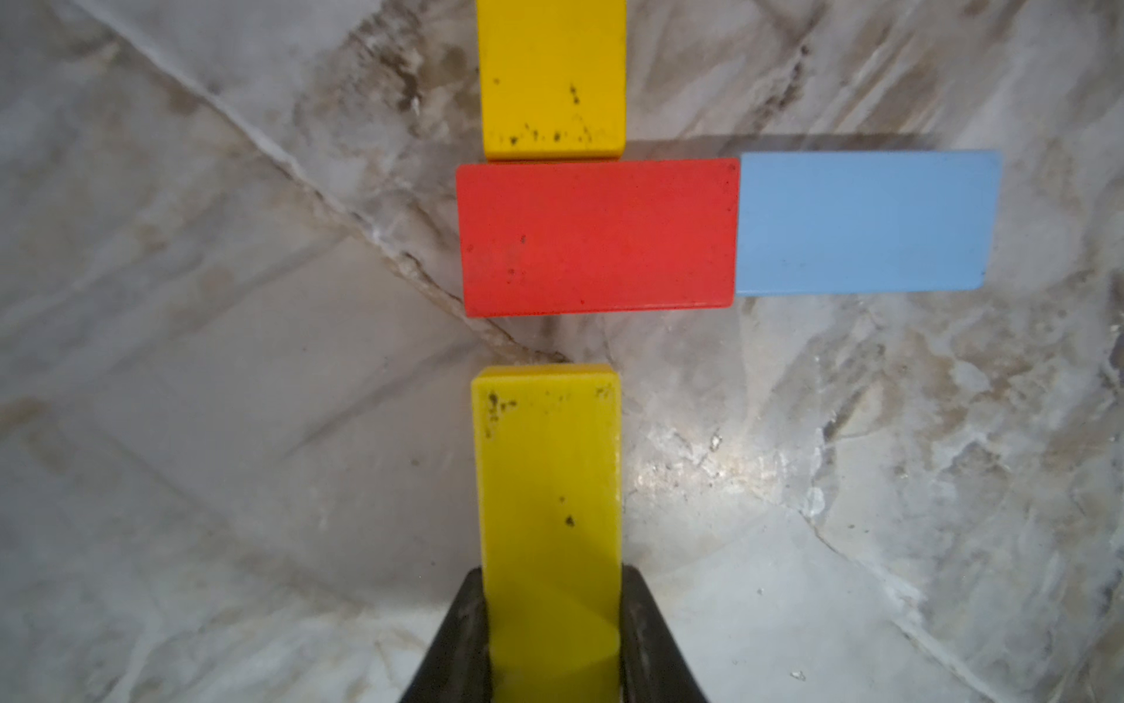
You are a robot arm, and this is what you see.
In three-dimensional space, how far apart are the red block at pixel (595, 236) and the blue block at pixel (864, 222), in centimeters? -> About 6.1 centimeters.
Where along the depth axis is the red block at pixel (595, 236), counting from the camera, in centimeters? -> About 8.4 centimeters.
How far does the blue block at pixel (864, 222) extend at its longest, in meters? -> About 0.060 meters.
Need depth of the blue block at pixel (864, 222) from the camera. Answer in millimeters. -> About 87 millimeters.
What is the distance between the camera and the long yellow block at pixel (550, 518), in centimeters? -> About 7.7 centimeters.
